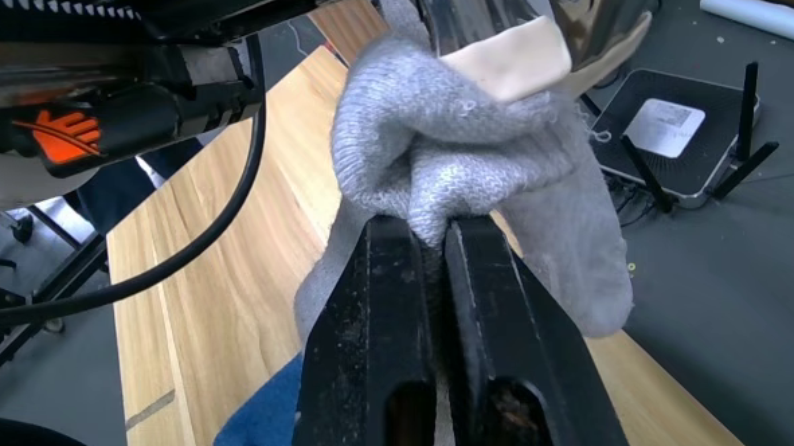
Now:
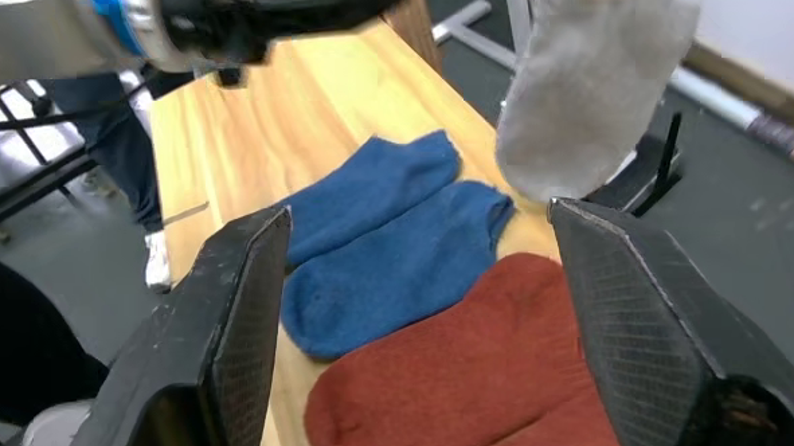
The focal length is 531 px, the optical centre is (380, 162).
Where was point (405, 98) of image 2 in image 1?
hidden
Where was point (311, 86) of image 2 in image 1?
[278, 189]
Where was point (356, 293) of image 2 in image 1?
out of view
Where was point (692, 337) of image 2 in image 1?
on the gripper
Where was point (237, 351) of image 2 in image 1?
on the gripper
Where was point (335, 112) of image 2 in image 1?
[310, 227]
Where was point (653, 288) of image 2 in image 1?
on the gripper
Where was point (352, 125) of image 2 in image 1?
hidden
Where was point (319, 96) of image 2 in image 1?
[288, 203]
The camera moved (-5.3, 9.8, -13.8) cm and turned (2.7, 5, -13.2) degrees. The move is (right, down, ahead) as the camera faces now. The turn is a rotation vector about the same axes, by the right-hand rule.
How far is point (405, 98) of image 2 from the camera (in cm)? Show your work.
In image 1: hidden, so can't triangulate
Depth ~ 49.8 cm
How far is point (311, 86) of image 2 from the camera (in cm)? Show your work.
In image 1: (278, 189)
Lens distortion: small
With the camera's turn undone = (278, 189) rotated by (-2.7, -5, 13.2) degrees = (223, 185)
Shift in y = 185 - 86 = 99 px
Pixels from centre = 185 - 162 = 23 px
Depth = (focal length * move down - pixels from centre * move ahead) / shift = (531 * 9.8 - 23 * (-13.8)) / 99 = (5203.8 - (-317.4)) / 99 = 5521.2 / 99 = 55.8 cm
